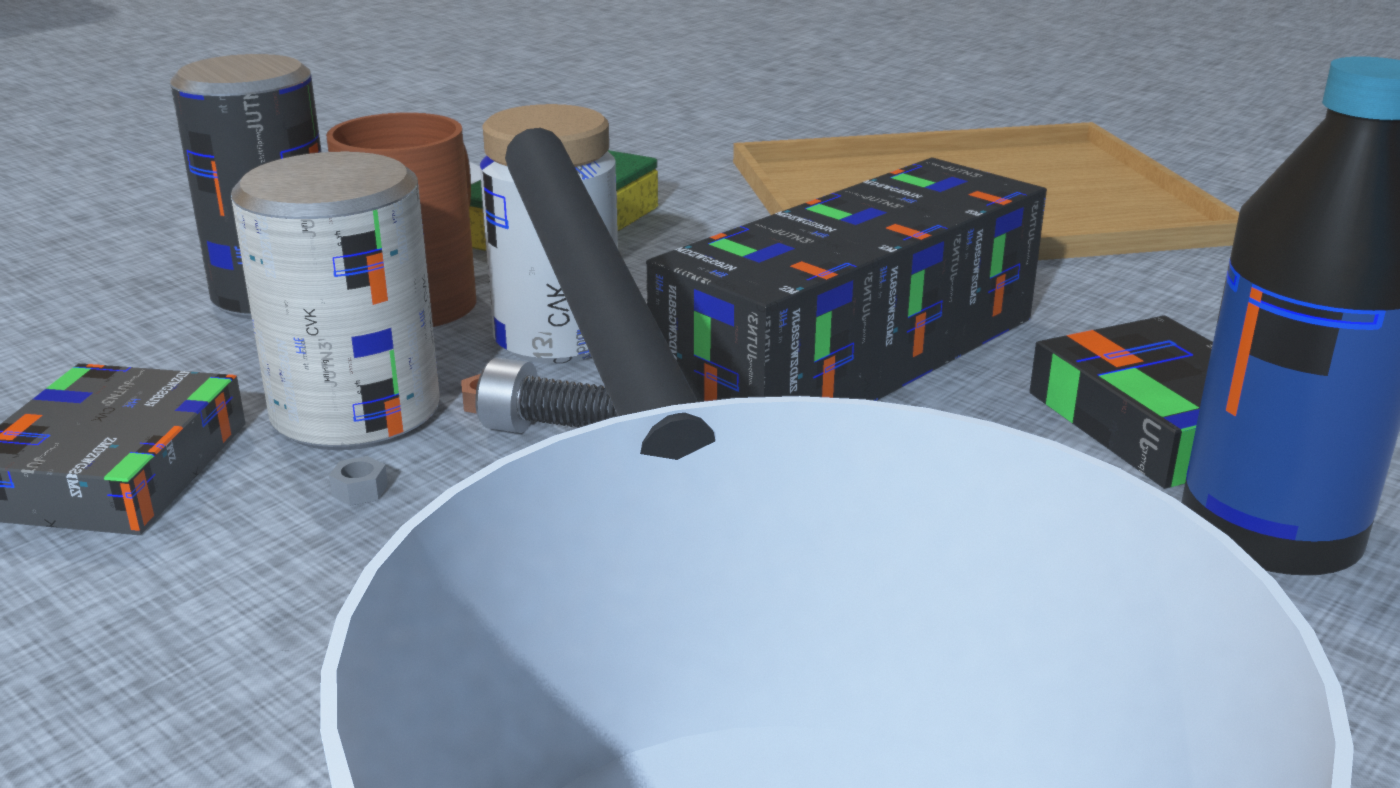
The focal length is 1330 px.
For the bottle near (1310, 342) and the box near (1129, 390), which is farther from the camera?
(a) the box
(b) the bottle
Answer: (a)
For the spot at pixel (1049, 221) and the spot at pixel (323, 155), which is farther from the camera?
(a) the spot at pixel (323, 155)
(b) the spot at pixel (1049, 221)
Answer: (b)
For the spot at pixel (1313, 73) and the can near (338, 297), which is farther from the camera?
(a) the can near (338, 297)
(b) the spot at pixel (1313, 73)
Answer: (b)
For the spot at pixel (608, 281) and the spot at pixel (1276, 151), which is farther from the camera?
(a) the spot at pixel (608, 281)
(b) the spot at pixel (1276, 151)
Answer: (b)
For the spot at pixel (227, 714) and the spot at pixel (932, 104), which is farther from the camera?
(a) the spot at pixel (932, 104)
(b) the spot at pixel (227, 714)
Answer: (a)
